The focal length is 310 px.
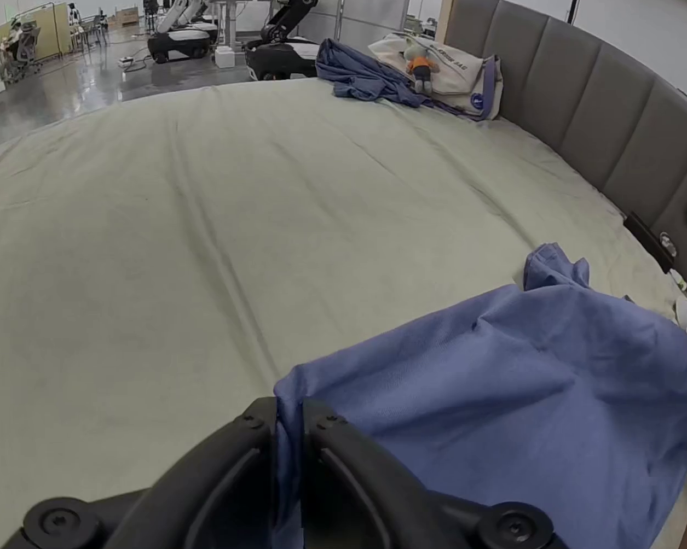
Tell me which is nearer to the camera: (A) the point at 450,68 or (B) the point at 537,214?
(B) the point at 537,214

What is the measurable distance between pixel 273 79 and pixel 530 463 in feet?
8.126

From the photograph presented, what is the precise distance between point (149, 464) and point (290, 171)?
0.339m

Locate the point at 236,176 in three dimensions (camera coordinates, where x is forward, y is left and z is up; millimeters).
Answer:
(342, 125, 117)

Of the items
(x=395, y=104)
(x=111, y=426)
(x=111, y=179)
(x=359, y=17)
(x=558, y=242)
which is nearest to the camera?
(x=111, y=426)

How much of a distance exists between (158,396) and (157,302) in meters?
0.079

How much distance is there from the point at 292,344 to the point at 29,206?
384 millimetres

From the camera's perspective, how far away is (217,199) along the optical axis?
12.12 inches

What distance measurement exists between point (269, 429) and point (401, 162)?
423 mm

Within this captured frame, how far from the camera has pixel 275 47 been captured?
1811 mm

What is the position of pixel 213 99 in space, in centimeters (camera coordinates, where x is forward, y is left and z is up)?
(52.2, 25.0, 35.6)

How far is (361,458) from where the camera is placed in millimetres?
75

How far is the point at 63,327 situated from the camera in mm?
174

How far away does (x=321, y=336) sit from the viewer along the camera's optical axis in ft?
0.738

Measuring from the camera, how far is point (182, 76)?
217.9 centimetres

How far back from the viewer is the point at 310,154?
0.408 meters

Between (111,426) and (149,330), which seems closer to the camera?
(111,426)

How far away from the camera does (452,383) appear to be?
0.546 ft

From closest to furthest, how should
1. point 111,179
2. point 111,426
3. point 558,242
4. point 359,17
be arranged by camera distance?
point 111,426, point 111,179, point 558,242, point 359,17

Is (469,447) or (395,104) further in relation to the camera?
(395,104)

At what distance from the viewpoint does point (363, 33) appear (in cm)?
237.3

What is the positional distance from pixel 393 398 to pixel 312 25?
4063mm

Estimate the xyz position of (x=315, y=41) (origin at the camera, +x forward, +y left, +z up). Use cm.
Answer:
(298.6, 21.5, 274.3)
